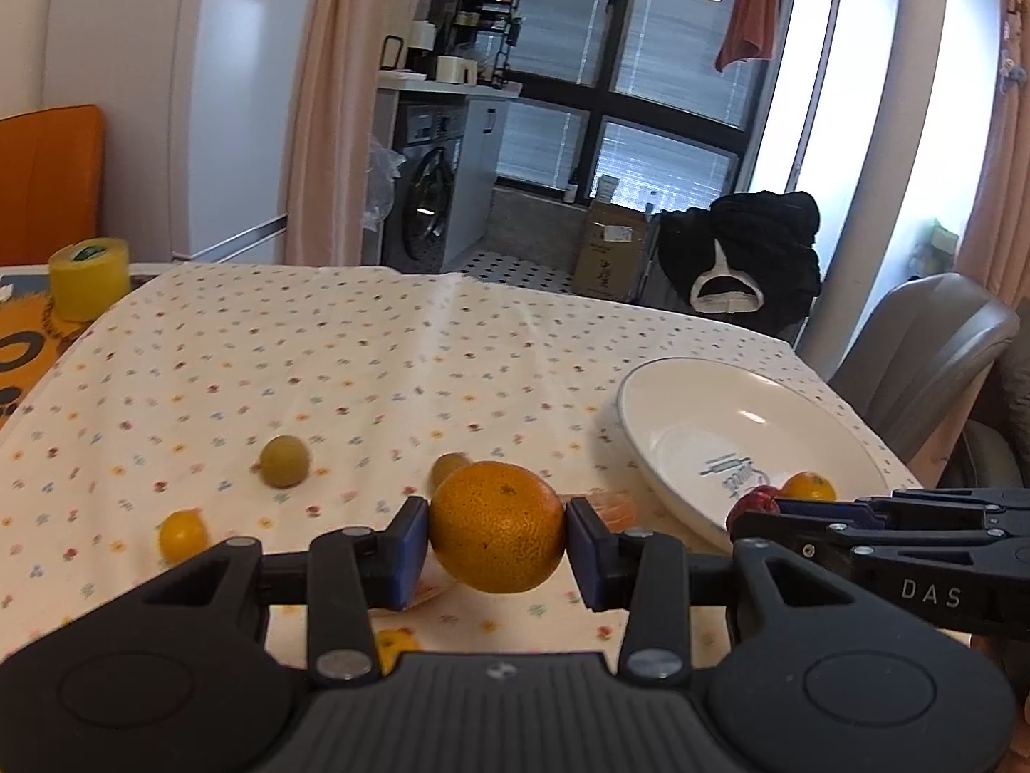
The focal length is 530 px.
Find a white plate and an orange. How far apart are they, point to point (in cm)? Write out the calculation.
White plate: at (709, 429), depth ≈ 36.4 cm
Orange: at (495, 516), depth ≈ 13.8 cm
Difference in the image plane ≈ 15.3 cm
Depth difference = 36.4 - 13.8 = 22.6 cm
Distance = √(difference in the image plane² + depth difference²) = √(15.3² + 22.6²) = 27.3 cm
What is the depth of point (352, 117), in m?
1.09
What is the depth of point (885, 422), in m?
0.96
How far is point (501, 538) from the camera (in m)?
0.14
